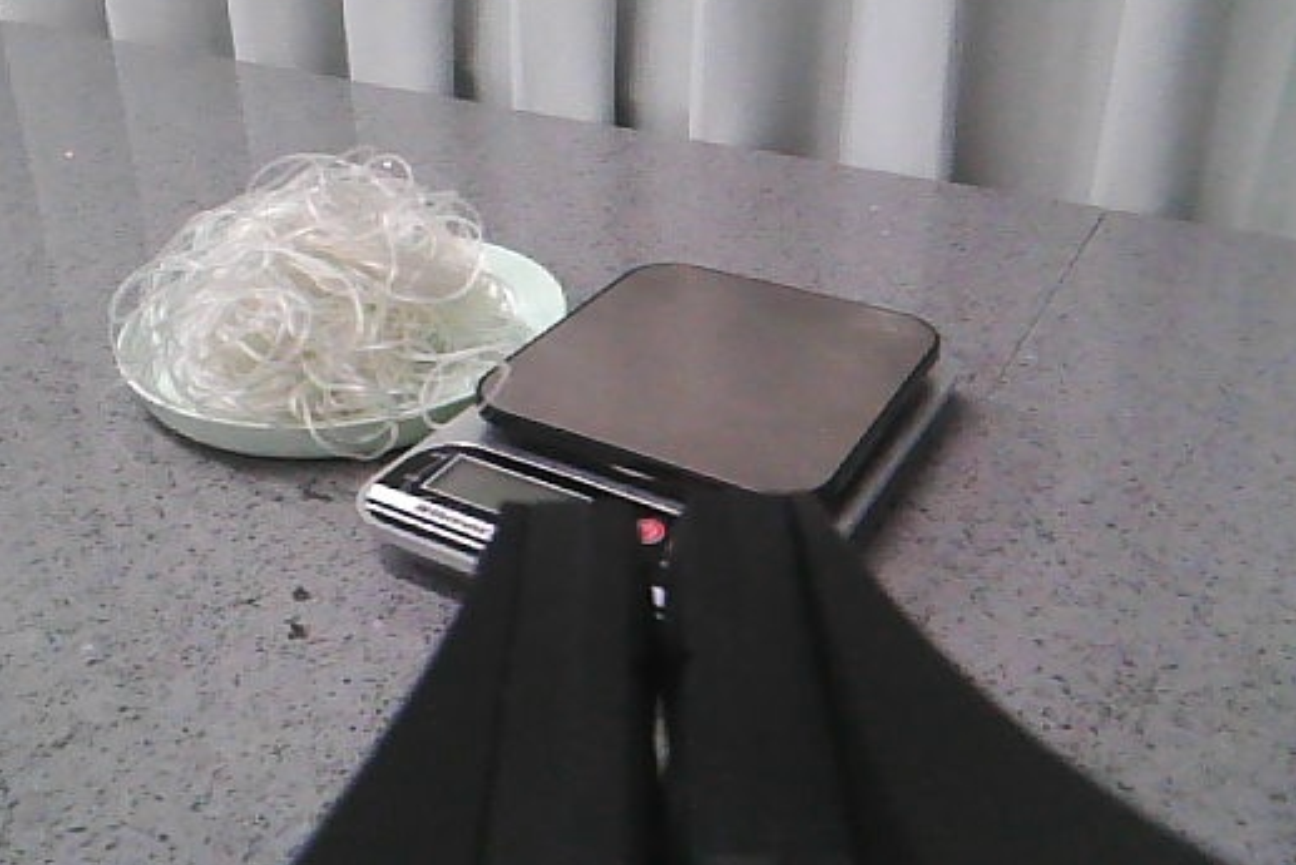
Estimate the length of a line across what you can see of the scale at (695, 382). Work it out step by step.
True span ≈ 18.8 cm
Opposite edges: (449, 423), (945, 403)
Span in pixels = √((945 - 449)² + (423 - 403)²) = 496 px
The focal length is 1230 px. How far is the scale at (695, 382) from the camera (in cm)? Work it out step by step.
Depth = focal length · true span / span in pixels = 1230 · 18.8 / 496 = 46.6 cm
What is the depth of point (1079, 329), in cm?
57.2
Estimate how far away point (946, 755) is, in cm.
7.1
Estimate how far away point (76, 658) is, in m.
0.370
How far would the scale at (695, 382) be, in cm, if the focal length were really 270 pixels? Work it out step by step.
Depth = focal length · true span / span in pixels = 270 · 18.8 / 496 = 10.2 cm
